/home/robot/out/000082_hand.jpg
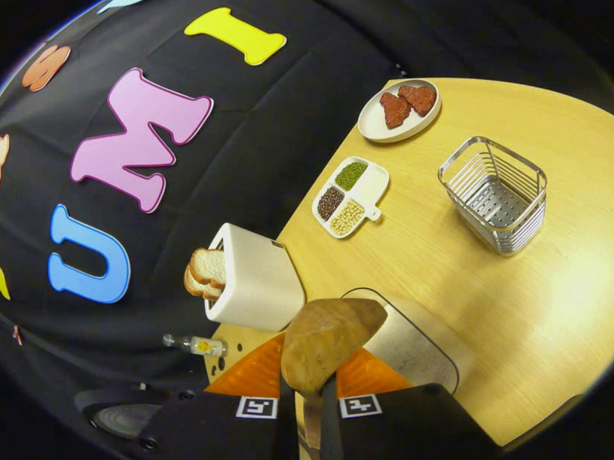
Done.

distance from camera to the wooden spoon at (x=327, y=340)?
0.100 meters

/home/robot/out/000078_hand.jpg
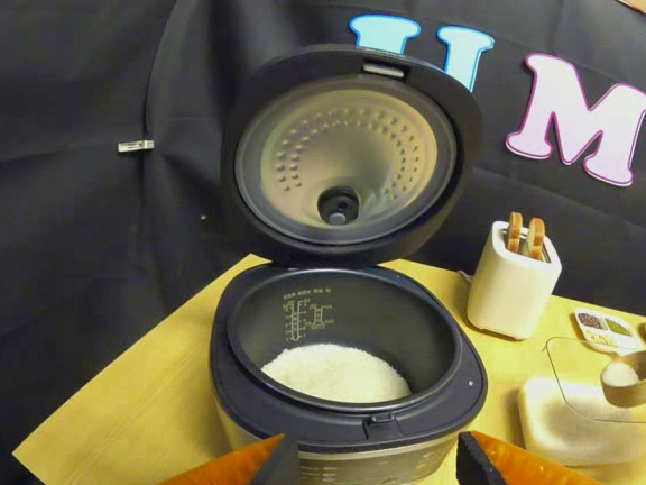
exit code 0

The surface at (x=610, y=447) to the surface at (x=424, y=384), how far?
0.264 meters

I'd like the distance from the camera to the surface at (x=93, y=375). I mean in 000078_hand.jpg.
0.794 meters

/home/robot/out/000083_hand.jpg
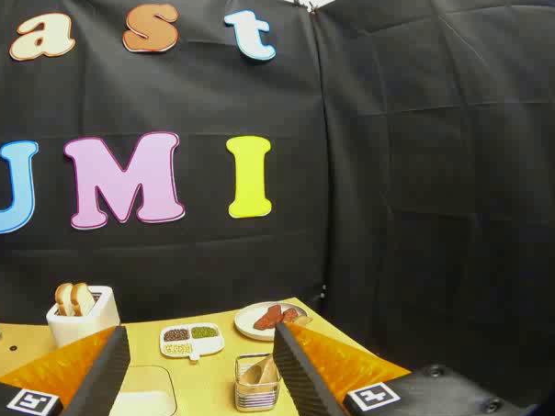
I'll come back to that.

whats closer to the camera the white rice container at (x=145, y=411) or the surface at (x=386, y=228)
the white rice container at (x=145, y=411)

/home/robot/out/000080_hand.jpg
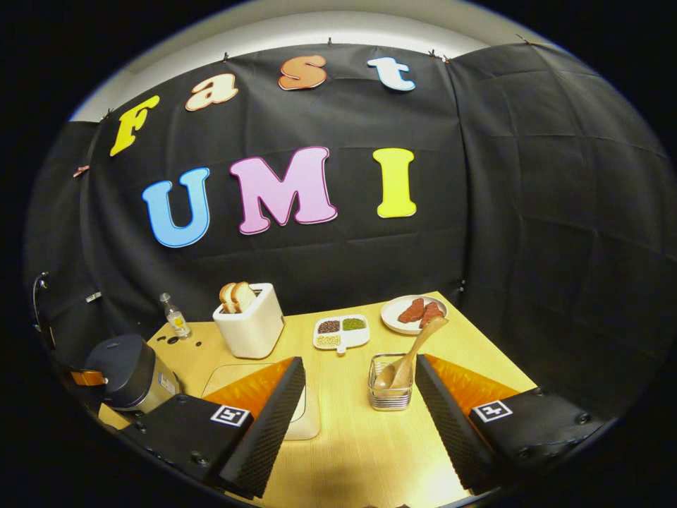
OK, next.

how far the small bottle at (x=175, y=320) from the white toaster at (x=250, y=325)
0.364 meters

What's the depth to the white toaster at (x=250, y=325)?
0.510 meters

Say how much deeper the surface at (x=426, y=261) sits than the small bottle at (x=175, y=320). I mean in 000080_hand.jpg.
0.317 meters

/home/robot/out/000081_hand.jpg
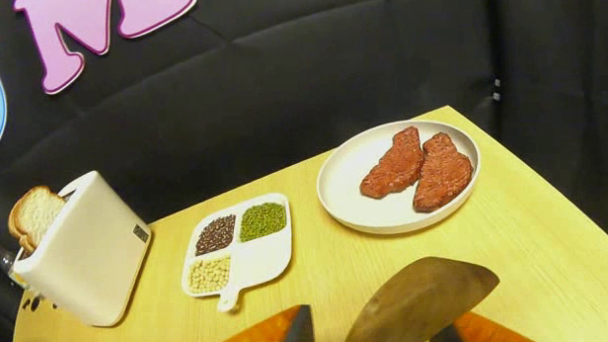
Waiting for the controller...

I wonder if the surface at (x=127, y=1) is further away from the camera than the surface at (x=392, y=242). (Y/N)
Y

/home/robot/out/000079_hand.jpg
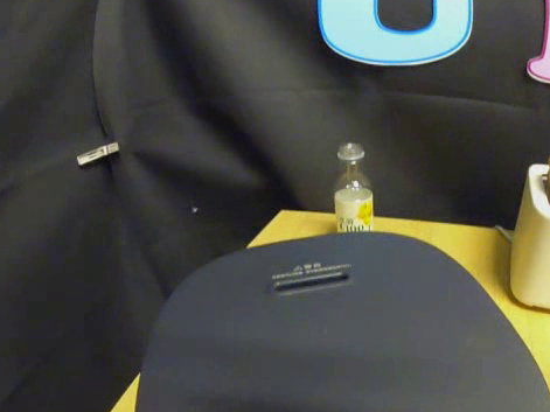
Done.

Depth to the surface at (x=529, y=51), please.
0.519 meters

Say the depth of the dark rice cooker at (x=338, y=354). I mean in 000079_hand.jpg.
0.185 meters

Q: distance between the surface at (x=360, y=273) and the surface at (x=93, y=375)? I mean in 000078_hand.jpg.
0.887 meters

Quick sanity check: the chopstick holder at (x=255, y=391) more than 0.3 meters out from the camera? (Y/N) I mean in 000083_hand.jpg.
Y

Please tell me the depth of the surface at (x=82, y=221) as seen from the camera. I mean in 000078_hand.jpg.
0.741 meters

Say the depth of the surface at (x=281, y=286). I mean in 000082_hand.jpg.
0.406 meters

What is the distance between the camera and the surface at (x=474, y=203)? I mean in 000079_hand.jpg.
0.663 meters

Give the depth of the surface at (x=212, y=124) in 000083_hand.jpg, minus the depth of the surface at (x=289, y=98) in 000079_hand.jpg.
0.204 meters

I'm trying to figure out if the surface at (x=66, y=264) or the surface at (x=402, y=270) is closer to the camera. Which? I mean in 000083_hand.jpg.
the surface at (x=66, y=264)

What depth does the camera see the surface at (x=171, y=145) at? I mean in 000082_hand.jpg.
0.502 meters

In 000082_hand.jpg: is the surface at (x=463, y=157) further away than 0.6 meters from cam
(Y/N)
N

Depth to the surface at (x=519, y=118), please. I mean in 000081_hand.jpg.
0.654 meters

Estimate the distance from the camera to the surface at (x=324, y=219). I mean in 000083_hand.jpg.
1.206 meters

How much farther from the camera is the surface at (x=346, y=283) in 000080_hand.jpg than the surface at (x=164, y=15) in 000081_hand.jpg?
0.423 meters

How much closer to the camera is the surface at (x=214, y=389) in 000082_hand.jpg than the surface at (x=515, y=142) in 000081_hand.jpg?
0.634 meters

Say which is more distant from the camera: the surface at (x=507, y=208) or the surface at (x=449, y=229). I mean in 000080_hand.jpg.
the surface at (x=449, y=229)

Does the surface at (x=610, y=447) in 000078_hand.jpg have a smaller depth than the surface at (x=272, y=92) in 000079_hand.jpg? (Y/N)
Y

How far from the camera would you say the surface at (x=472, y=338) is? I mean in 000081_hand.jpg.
0.094 meters

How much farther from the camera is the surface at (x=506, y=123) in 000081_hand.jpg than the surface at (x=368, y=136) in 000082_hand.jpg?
0.242 meters

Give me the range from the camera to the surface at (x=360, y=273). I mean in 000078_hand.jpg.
0.395 meters

